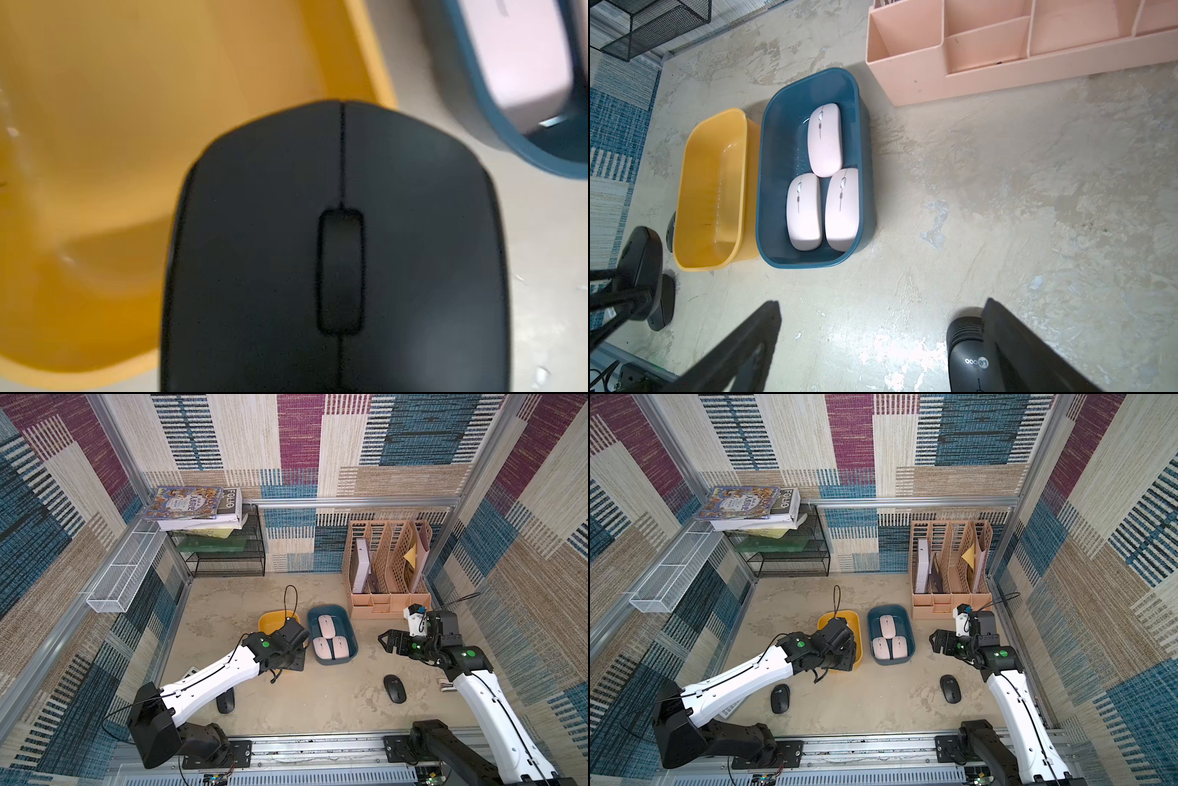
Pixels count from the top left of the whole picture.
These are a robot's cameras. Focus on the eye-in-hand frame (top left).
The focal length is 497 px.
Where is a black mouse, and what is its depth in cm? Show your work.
Position in the image: (334, 271)
Edges: (162, 362), (509, 362)
Size in the image = 509 − 162 = 347 px
Actual size ≈ 5.2 cm
Distance from the camera = focal length × actual size / size in the image = 497 × 5.2 / 347 = 7.4 cm
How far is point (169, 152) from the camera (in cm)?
21.8
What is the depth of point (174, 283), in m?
0.076
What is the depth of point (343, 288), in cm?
7.3
